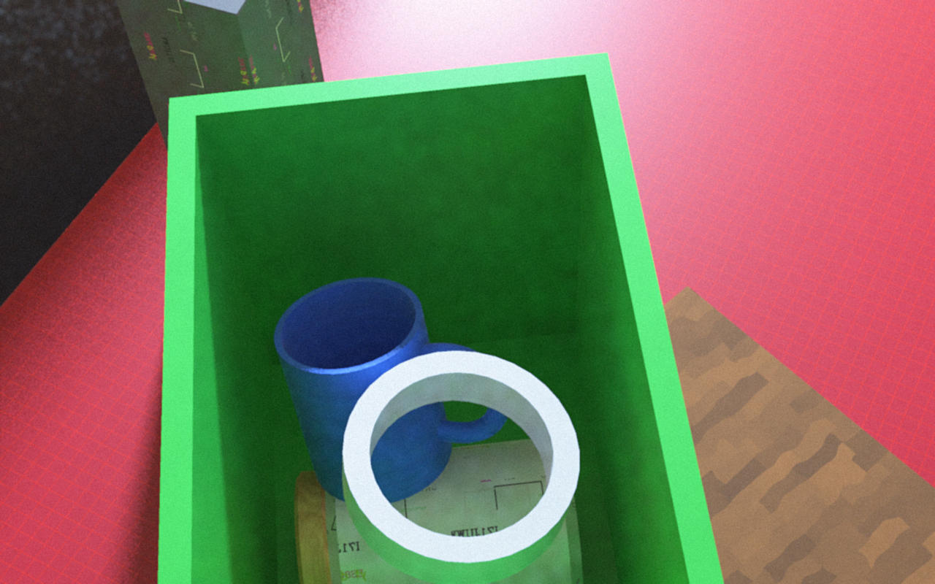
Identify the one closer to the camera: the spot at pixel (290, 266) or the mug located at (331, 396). the mug located at (331, 396)
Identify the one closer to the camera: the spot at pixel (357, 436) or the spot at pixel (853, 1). the spot at pixel (357, 436)
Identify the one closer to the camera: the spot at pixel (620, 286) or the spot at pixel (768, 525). the spot at pixel (620, 286)
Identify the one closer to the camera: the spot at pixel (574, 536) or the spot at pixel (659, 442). the spot at pixel (659, 442)
